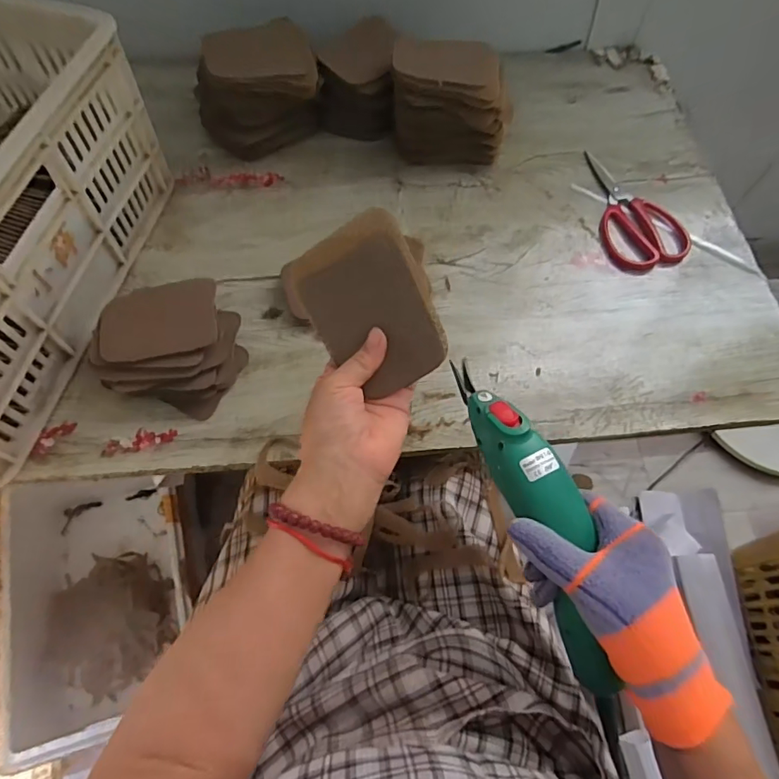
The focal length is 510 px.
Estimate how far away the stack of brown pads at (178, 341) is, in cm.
49.3
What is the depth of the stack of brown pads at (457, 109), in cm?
63.1
